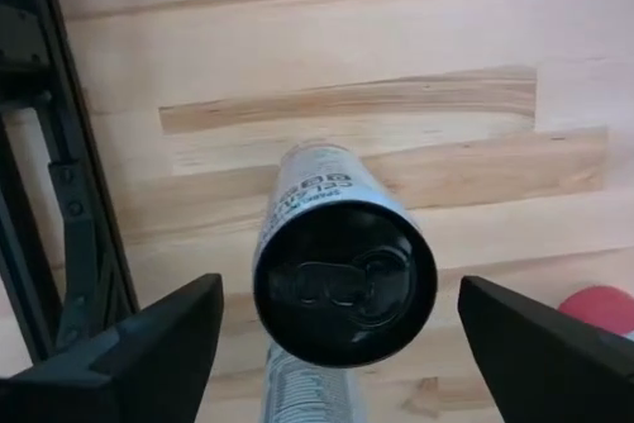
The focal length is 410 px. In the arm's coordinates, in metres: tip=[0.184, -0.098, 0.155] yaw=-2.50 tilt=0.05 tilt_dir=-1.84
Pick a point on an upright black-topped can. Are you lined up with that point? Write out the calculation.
Upright black-topped can: at (346, 283)
Spot straight below the gripper: (338, 276)
Gap right in the image ≈ 0.002 m
Gap up in the image ≈ -0.002 m
Image right, in the arm's axes = (cos(yaw), sin(yaw)) = (cos(-2.50), sin(-2.50)) = (-0.801, -0.598)
Image up, in the arm's axes = (-sin(yaw), cos(yaw)) = (0.598, -0.801)
Move = gap right · image right + gap up · image up = 0.002 · (-0.801, -0.598) + (-0.002) · (0.598, -0.801) = (-0.003, 0.000) m
Goal = tip + move = (0.184, -0.098) + (-0.003, 0.000) = (0.181, -0.098) m
Distance to move = √((-0.003)² + 0.000²) = 0.003 m
Lined up (within 0.02 m)? 0.003 < 0.02, so yes
